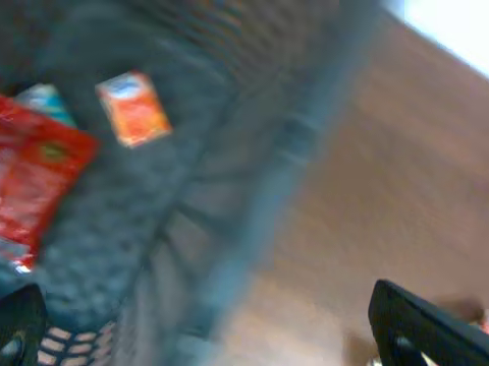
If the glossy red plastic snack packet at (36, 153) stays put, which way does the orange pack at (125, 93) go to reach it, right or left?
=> left
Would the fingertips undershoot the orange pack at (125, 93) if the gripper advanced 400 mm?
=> no
